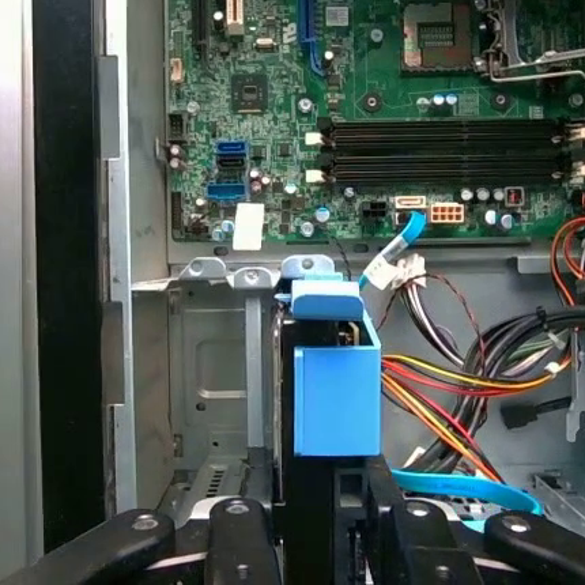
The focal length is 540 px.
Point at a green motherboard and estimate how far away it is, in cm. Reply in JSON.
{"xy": [272, 94], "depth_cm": 31.3}
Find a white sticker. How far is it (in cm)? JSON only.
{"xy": [251, 214], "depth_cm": 25.8}
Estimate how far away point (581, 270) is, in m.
0.29
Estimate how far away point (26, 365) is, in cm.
33.9
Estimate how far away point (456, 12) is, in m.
0.31
